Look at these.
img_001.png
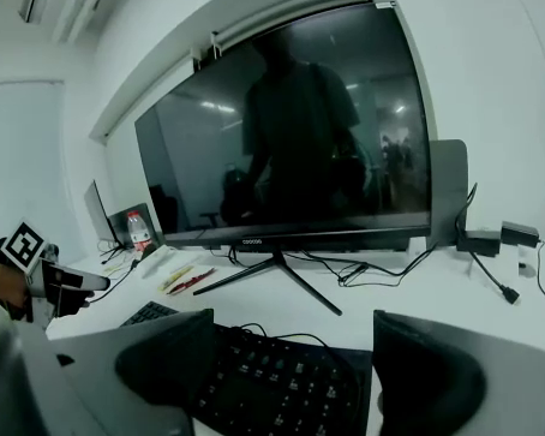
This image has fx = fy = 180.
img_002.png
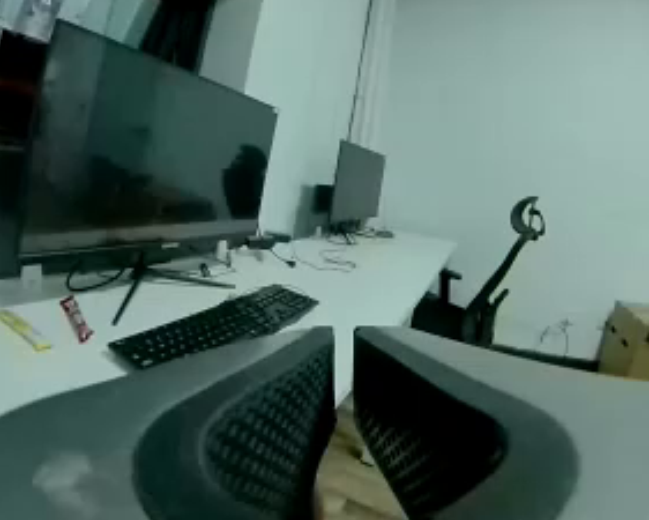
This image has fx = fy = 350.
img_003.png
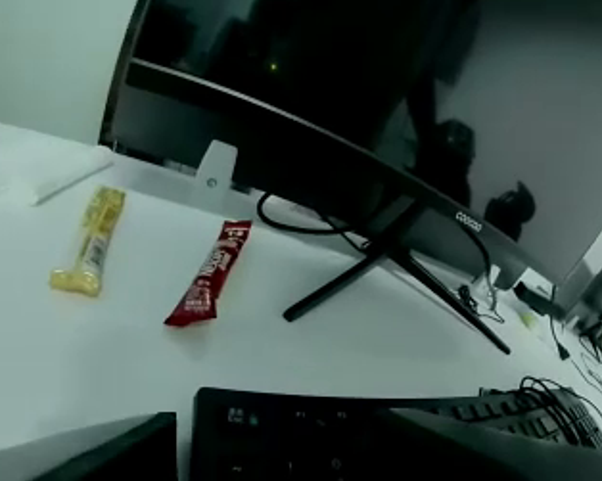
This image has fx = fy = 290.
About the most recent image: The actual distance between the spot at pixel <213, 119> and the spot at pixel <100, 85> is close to 30.2 centimeters.
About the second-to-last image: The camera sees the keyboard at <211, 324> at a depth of 58.7 centimeters.
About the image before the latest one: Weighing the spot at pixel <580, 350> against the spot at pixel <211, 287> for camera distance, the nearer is the spot at pixel <211, 287>.
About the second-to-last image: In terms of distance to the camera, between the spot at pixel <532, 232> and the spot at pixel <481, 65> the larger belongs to the spot at pixel <481, 65>.
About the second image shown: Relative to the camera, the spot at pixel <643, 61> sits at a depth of 149.1 centimeters.
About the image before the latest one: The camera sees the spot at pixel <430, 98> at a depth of 203.5 centimeters.
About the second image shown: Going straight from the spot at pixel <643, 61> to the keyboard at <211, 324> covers 271.3 centimeters.
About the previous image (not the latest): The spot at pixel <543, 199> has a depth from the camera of 192.5 centimeters.
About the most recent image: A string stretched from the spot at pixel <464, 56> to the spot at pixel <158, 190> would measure 28.5 centimeters.
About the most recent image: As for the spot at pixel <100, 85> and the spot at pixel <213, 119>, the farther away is the spot at pixel <100, 85>.
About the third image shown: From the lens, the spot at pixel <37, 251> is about 12.9 centimeters away.
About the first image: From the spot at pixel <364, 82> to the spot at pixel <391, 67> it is 4.4 centimeters.
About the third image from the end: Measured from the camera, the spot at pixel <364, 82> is 19.0 centimeters away.
